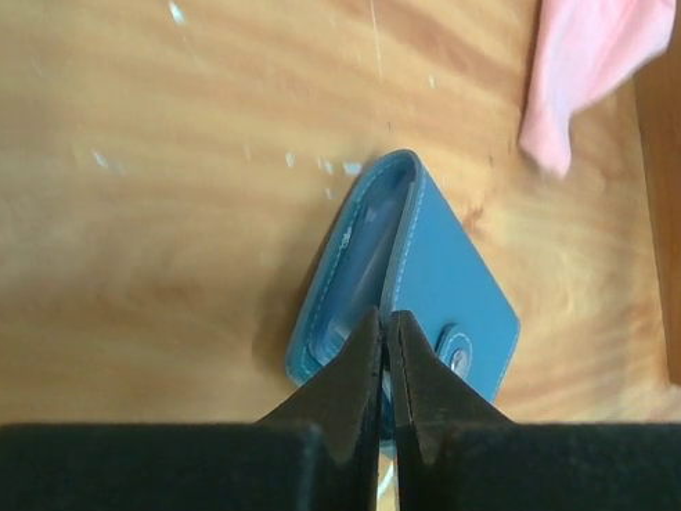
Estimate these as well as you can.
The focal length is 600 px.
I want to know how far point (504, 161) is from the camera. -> 10.3 inches
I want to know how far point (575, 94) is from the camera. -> 11.5 inches
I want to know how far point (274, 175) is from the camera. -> 6.6 inches
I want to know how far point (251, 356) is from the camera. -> 6.6 inches
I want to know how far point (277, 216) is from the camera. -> 6.7 inches
